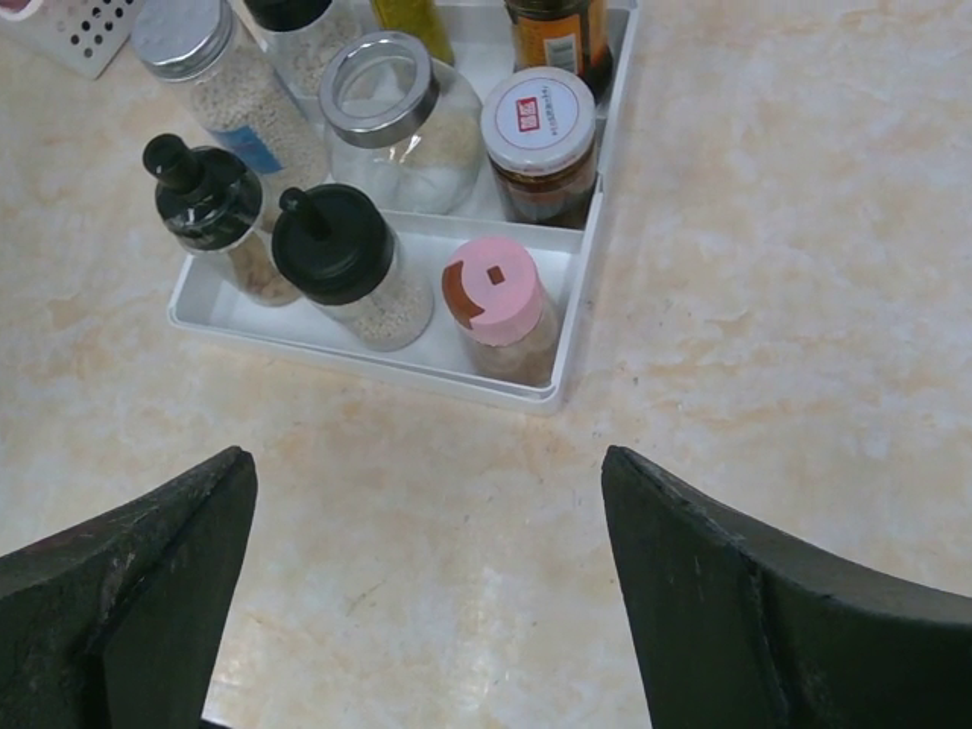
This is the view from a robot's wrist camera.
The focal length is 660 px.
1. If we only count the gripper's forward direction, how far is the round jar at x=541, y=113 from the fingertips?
25.0 cm
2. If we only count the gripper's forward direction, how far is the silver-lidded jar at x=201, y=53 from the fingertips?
27.6 cm
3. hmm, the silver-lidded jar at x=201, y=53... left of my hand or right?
Left
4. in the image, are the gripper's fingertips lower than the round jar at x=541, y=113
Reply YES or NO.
YES
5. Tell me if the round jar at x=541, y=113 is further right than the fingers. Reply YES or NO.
YES
